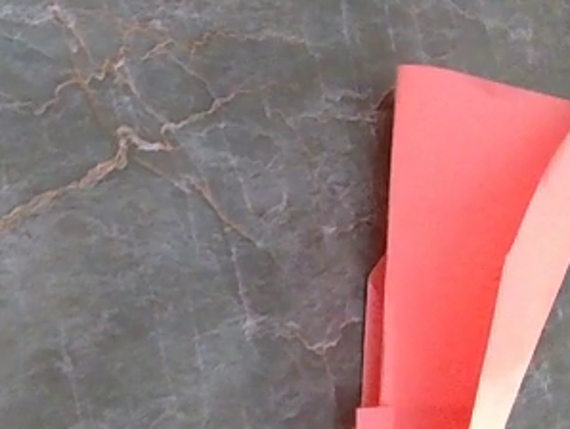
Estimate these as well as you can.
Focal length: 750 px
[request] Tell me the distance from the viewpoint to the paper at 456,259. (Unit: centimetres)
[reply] Its depth is about 23.5 centimetres.
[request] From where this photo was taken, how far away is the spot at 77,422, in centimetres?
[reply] Approximately 14.5 centimetres.
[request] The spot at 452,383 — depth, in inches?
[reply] The camera is 9.0 inches from the spot at 452,383.
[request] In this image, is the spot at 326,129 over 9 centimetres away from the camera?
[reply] Yes.
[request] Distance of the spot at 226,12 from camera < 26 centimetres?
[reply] Yes.
